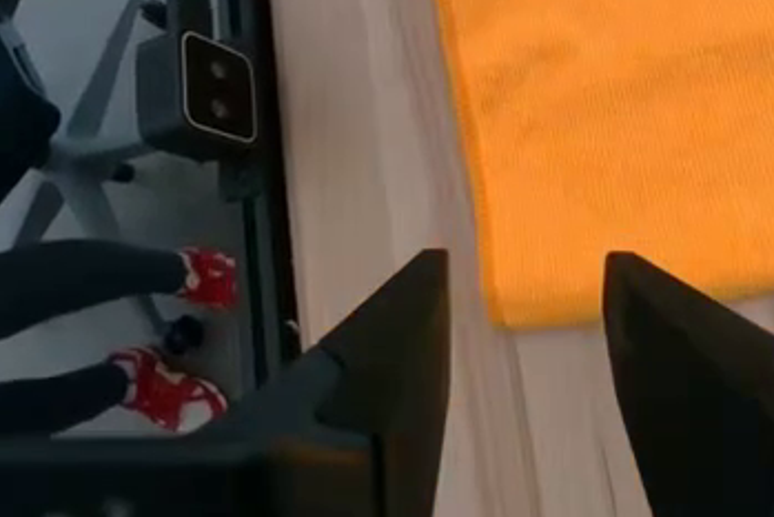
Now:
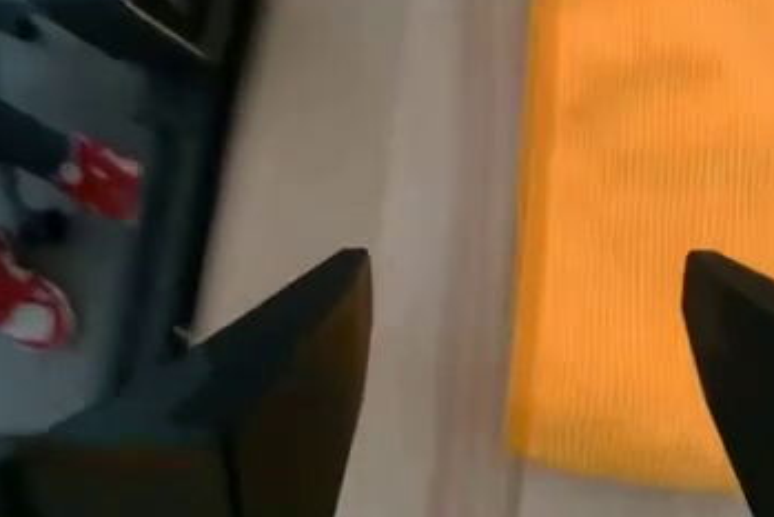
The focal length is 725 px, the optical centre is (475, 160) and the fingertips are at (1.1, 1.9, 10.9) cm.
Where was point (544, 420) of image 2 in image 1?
[507, 295]
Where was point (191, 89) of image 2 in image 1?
[251, 166]
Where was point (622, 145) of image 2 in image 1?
[520, 117]
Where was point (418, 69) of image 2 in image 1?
[386, 112]
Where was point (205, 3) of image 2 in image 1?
[247, 109]
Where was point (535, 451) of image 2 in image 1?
[510, 320]
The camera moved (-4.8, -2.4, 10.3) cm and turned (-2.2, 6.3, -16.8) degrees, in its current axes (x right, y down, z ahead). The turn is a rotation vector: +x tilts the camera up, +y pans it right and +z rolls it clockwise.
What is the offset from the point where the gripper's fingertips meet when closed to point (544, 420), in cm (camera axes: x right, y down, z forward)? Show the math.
In image 1: (507, 295)
Lens distortion: small
With the camera's turn undone = (507, 295) rotated by (2.2, -6.3, 16.8) degrees = (392, 259)
Shift in y = 259 − 420 = -161 px
Pixels from centre = 259 − 160 = 99 px
Depth = (focal length × move down − pixels from centre × move ahead) ÷ shift = (725 × (-2.4) − 99 × 10.3) ÷ (-161) = (-1740 − 1019.7) ÷ (-161) = -2759.7 ÷ (-161) = 17.1 cm
Right of the camera = (x − centre x) × depth ÷ focal length = (544 − 475) × 17.1 ÷ 725 = 1.6 cm
Down from the camera = (y − centre y) × depth ÷ focal length = (420 − 160) × 17.1 ÷ 725 = 6.1 cm
From the fingertips = (right, down, depth) − fingertips = (1.6, 6.1, 17.1) − (1.1, 1.9, 10.9) = (0.5, 4.2, 6.2) cm
If I closed now, would that point be between the fingertips? no
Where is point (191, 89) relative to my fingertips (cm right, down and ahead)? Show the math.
In image 1: (251, 166)
Lens distortion: small
With the camera's turn undone = (251, 166) rotated by (2.2, -6.3, 16.8) degrees = (173, 58)
Shift in y = 58 − 89 = -31 px
Pixels from centre = 58 − 160 = -102 px
Depth = (focal length × move down − pixels from centre × move ahead) ÷ shift = (725 × (-2.4) − (-102) × 10.3) ÷ (-31) = (-1740 − (-1050.6)) ÷ (-31) = -689.4 ÷ (-31) = 22.2 cm
Right of the camera = (x − centre x) × depth ÷ focal length = (191 − 475) × 22.2 ÷ 725 = -8.7 cm
Down from the camera = (y − centre y) × depth ÷ focal length = (89 − 160) × 22.2 ÷ 725 = -2.2 cm
From the fingertips = (right, down, depth) − fingertips = (-8.7, -2.2, 22.2) − (1.1, 1.9, 10.9) = (-9.8, -4.1, 11.3) cm
If I closed now, would that point be between the fingertips? no
